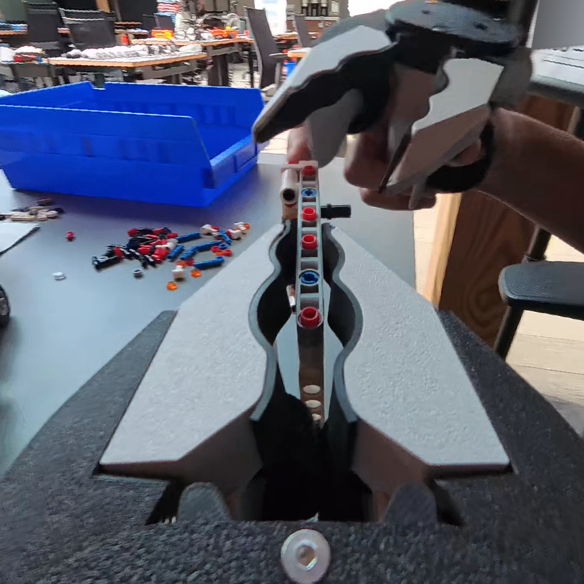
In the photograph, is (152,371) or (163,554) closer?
(163,554)

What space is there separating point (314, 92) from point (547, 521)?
6.62 inches

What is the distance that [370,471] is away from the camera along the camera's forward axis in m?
0.073

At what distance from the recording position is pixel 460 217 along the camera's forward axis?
2.556 ft

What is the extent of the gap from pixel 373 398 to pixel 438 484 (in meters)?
0.018

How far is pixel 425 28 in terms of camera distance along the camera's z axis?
0.194m

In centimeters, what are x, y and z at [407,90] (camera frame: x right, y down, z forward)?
(6.3, -11.0, 21.2)

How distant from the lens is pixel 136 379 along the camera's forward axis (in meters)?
0.081

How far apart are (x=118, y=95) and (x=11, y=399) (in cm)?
53.4

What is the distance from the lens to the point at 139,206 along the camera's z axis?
475 mm

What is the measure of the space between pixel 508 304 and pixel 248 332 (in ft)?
1.269

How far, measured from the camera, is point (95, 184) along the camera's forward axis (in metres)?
0.487

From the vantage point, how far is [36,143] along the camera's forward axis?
0.470 metres

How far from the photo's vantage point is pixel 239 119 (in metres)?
0.591

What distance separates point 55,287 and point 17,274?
0.048 metres

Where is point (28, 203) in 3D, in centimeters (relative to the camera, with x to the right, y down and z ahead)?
(-30.6, -10.6, 48.8)

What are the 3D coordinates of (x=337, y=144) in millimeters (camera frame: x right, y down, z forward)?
(26, -82, 219)

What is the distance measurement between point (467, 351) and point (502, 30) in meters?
0.196

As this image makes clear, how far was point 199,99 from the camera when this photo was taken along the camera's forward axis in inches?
23.28
